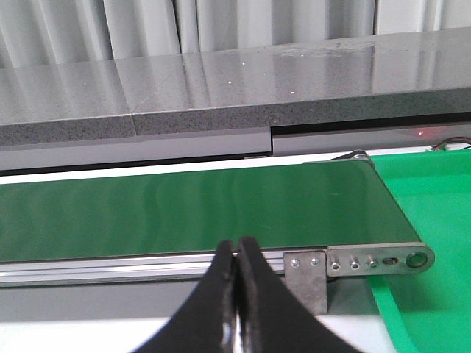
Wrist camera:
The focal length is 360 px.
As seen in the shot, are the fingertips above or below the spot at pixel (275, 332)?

The fingertips appear above the spot at pixel (275, 332) in the shot.

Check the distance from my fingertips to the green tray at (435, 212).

Looks like 39.5 centimetres.

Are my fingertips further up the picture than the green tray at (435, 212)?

No.

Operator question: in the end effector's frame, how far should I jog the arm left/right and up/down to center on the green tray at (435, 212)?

You'd move 23.4 centimetres to the right and 13.1 centimetres down.

